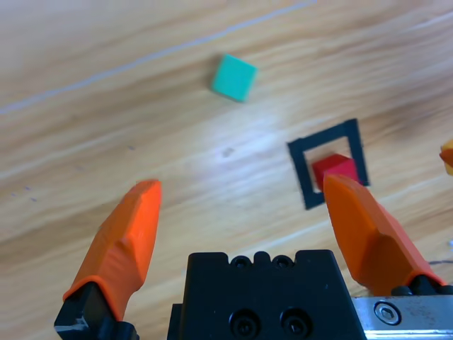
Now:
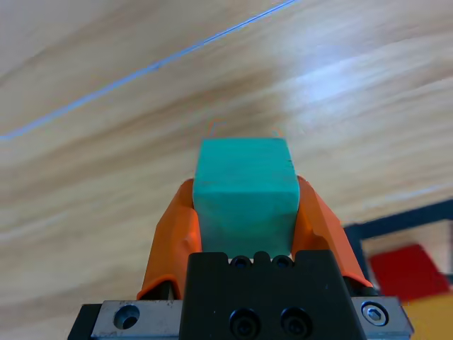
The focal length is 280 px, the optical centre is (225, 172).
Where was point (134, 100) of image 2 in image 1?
[190, 55]
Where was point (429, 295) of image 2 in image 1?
[341, 164]
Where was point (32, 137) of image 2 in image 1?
[127, 72]
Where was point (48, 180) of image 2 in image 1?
[126, 101]
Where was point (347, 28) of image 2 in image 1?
[286, 31]
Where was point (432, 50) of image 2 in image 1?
[320, 44]
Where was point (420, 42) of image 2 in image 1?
[315, 40]
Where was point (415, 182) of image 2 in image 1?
[325, 110]
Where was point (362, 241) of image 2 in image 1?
[304, 152]
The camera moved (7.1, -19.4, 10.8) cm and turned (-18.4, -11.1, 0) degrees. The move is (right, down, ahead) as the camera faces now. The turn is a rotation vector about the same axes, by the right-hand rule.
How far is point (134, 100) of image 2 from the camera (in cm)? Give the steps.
Same point in image 1: (190, 55)
Lens distortion: small
With the camera's turn undone = (190, 55) rotated by (18.4, 11.1, 0) degrees = (243, -71)
Parallax in y = -71 - 100 = -171 px
Pixels from centre = -71 - 172 = -243 px
Depth = (focal length · move down - pixels from centre · move ahead) / parallax = (280 · (-19.4) - (-243) · 10.8) / (-171) = (-5432 - (-2624.4)) / (-171) = -2807.6 / (-171) = 16.4 cm
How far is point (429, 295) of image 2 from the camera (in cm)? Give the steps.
Same point in image 1: (341, 164)
Lens distortion: small
With the camera's turn undone = (341, 164) rotated by (18.4, 11.1, 0) degrees = (423, 63)
Parallax in y = 63 - 295 = -232 px
Pixels from centre = 63 - 172 = -109 px
Depth = (focal length · move down - pixels from centre · move ahead) / parallax = (280 · (-19.4) - (-109) · 10.8) / (-232) = (-5432 - (-1177.2)) / (-232) = -4254.8 / (-232) = 18.3 cm
